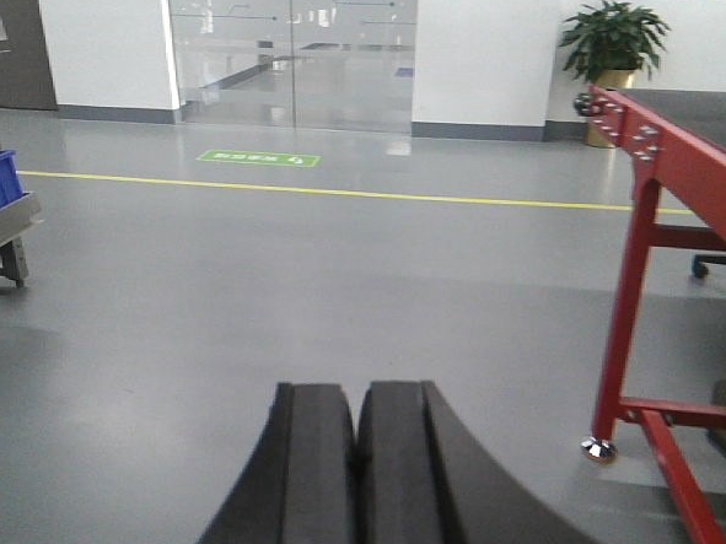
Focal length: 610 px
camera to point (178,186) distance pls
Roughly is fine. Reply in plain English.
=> It's 3.4 meters away.
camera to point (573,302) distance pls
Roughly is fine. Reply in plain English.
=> It's 2.2 meters away.
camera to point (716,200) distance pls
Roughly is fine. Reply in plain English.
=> It's 1.0 meters away.
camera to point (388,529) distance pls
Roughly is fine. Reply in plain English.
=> It's 0.1 meters away.
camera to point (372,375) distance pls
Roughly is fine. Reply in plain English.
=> It's 1.7 meters away.
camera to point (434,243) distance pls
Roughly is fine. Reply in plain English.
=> It's 2.7 meters away.
